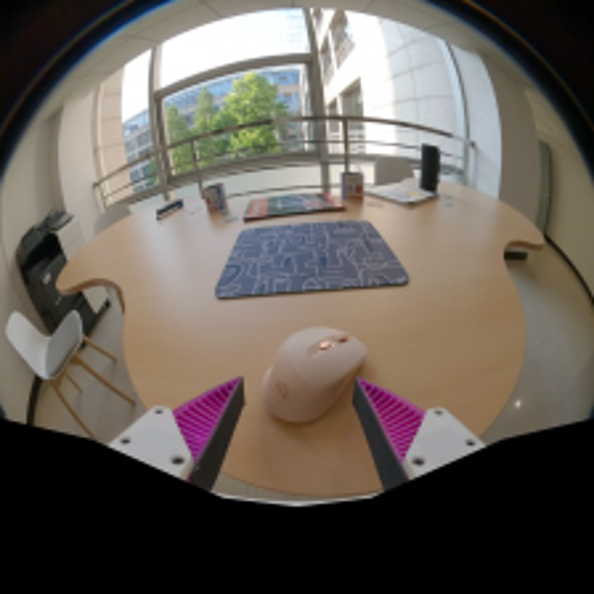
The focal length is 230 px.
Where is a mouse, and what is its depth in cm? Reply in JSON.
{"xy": [311, 367], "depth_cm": 18.5}
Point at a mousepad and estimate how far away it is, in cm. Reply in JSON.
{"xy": [338, 255], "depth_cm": 39.5}
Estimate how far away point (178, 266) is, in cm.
43.1
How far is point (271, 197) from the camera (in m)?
0.731
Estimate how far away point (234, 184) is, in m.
1.909
